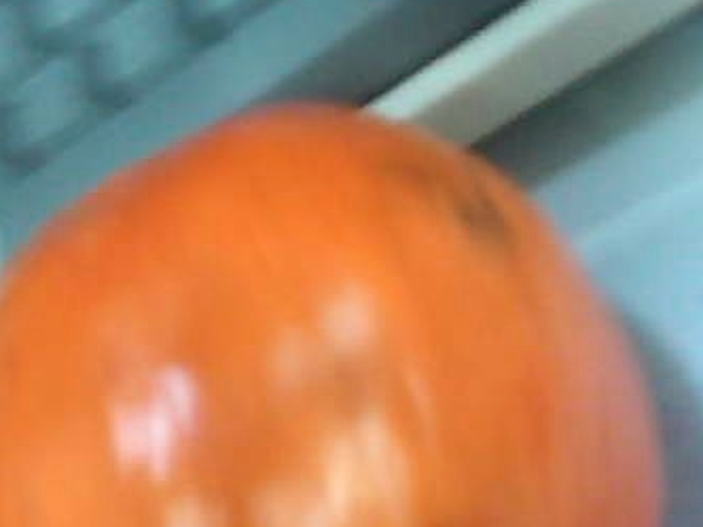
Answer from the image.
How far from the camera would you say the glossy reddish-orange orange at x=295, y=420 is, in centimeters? The camera is 7.9 centimeters from the glossy reddish-orange orange at x=295, y=420.
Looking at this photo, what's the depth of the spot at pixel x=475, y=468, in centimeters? 7.9 centimeters or so.
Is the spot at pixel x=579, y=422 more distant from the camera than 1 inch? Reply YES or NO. YES
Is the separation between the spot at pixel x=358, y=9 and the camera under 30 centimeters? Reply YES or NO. YES
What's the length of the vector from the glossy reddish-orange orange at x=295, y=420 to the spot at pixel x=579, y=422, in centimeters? It comes to 2.7 centimeters.
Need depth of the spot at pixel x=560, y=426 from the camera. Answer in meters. 0.086 meters.
